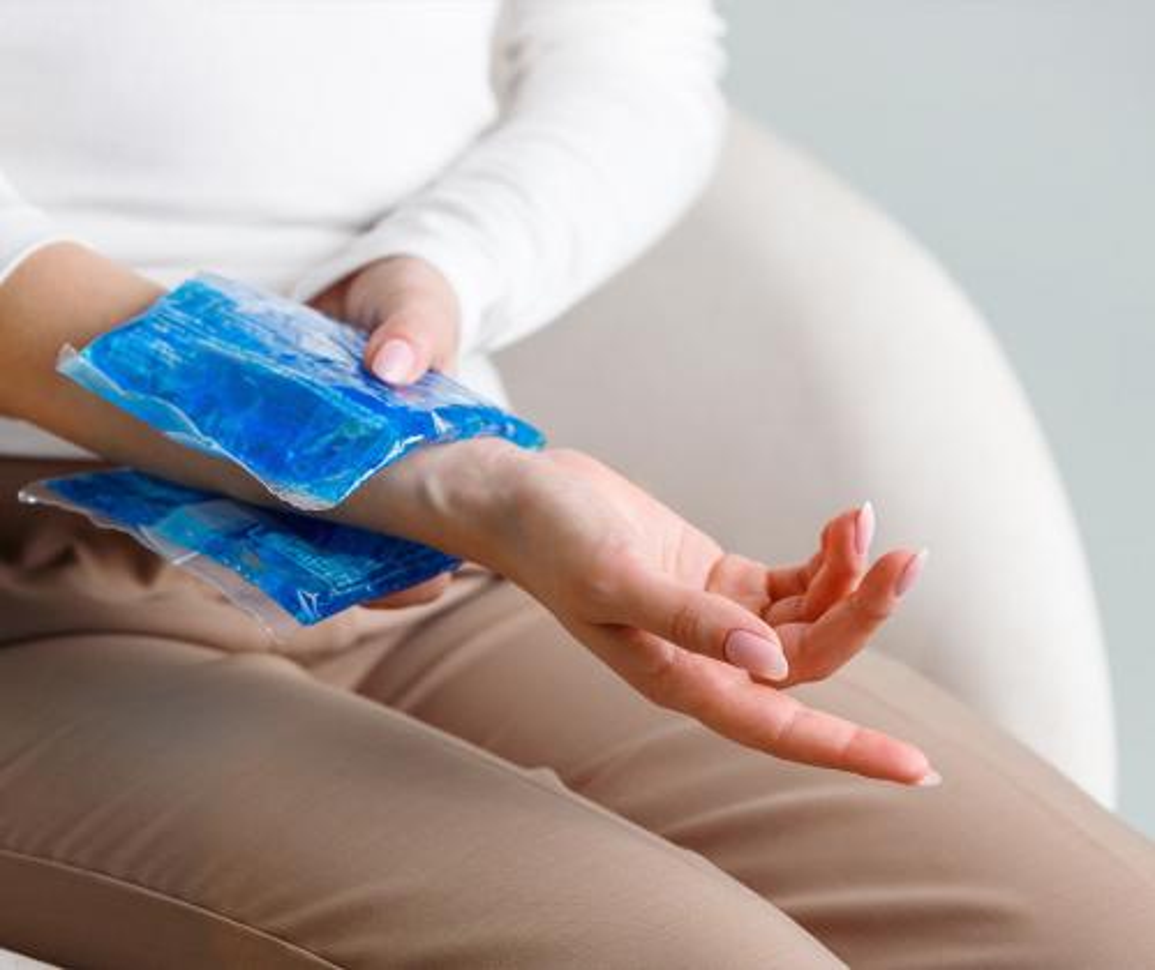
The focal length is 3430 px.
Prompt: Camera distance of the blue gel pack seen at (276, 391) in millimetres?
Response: 1132

